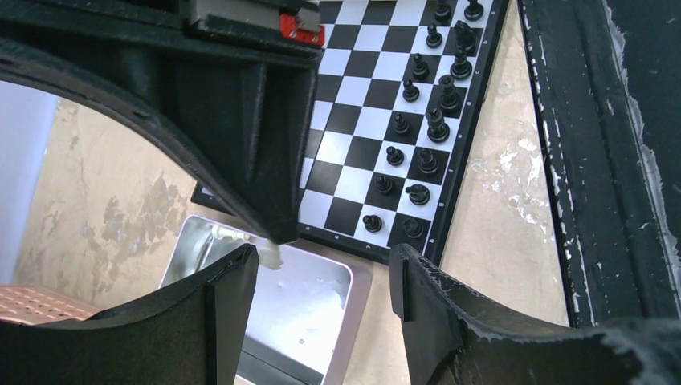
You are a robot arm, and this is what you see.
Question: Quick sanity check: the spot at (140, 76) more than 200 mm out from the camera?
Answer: no

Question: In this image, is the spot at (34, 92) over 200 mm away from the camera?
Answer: yes

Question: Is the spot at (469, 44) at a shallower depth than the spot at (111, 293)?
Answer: yes

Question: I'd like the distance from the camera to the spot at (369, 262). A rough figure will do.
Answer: Looks like 316 mm.

